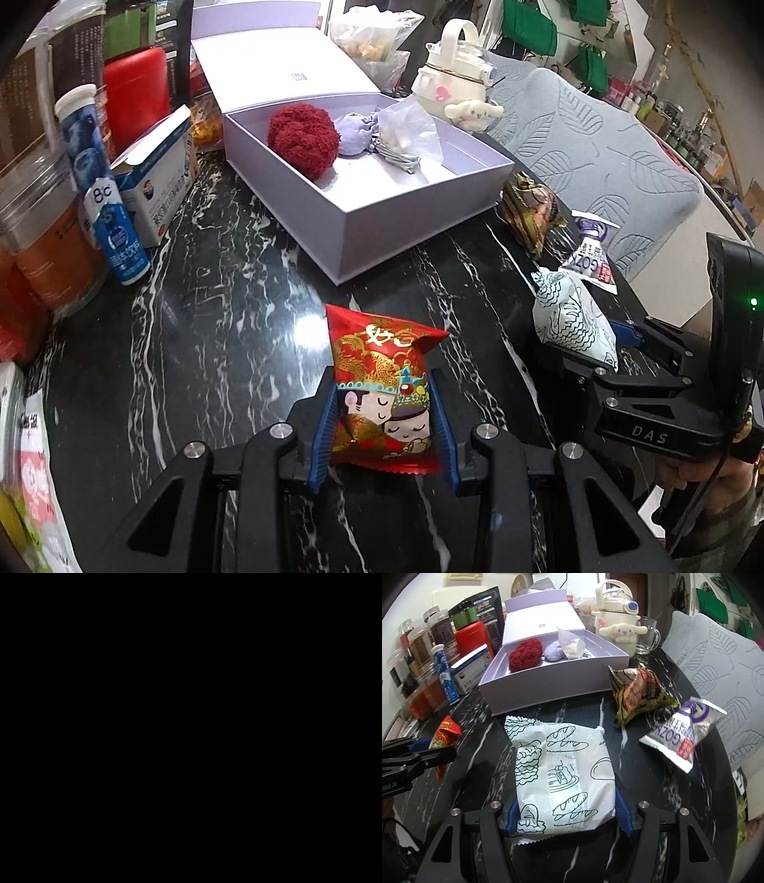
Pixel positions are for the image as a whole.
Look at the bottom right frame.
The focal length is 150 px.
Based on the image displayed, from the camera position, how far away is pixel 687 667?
0.32 metres

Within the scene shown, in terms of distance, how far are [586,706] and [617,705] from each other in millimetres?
47

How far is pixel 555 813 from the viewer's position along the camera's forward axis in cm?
7.4

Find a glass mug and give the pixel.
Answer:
[650, 637]

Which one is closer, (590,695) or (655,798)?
(655,798)

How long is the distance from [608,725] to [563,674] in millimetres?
90

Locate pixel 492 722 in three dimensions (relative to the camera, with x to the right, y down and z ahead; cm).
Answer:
(-11.7, -2.1, 20.1)

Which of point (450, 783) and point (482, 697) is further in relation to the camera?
point (482, 697)

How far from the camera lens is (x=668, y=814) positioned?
0.07m

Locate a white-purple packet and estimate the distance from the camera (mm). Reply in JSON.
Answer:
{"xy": [680, 735], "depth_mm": 119}

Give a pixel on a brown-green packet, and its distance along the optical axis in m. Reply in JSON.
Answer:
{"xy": [637, 692], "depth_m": 0.154}

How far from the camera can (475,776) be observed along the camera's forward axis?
14.5cm

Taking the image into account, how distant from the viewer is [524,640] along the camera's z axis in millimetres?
305

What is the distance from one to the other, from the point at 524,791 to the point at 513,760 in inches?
3.33

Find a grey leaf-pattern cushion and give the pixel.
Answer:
[728,680]

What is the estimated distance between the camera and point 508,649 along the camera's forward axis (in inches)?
12.15

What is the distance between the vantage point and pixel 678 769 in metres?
0.13

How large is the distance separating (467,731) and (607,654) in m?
0.28

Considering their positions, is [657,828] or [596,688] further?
[596,688]

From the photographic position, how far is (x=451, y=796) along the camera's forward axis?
0.13 metres

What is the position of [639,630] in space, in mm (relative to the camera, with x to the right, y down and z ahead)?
(136, -205, 208)

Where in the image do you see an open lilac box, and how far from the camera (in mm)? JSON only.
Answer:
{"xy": [549, 684], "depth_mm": 193}

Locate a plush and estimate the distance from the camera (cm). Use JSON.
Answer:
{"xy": [623, 633], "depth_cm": 21.7}
